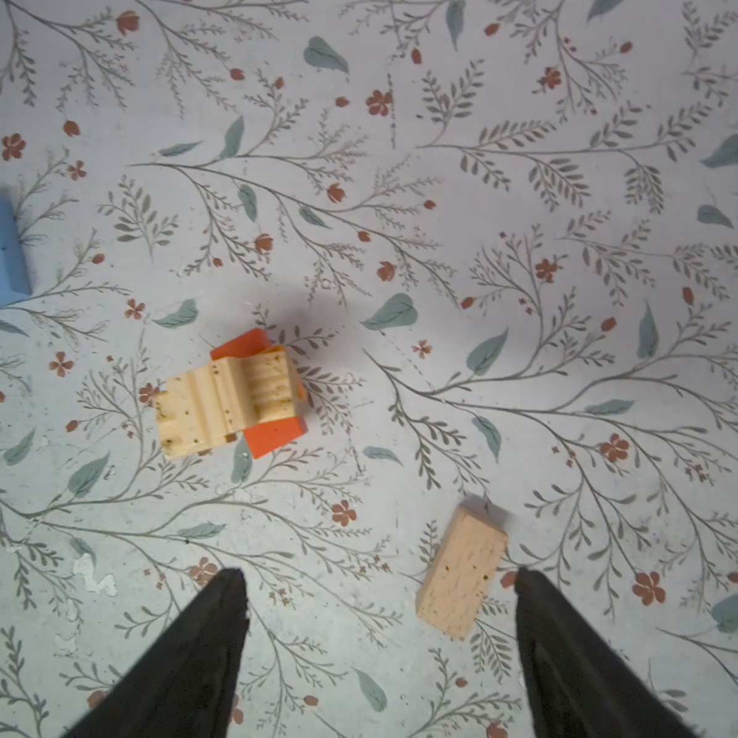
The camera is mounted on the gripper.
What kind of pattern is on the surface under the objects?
A floral pattern with leafy vines
How wide is the tan block near [462, 580], so I know how far to open the claw? (Unit: inches)
1.3 inches
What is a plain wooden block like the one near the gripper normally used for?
Building or stacking
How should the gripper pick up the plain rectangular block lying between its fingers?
Line up with its long sides and squeeze gently
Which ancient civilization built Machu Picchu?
The Inca
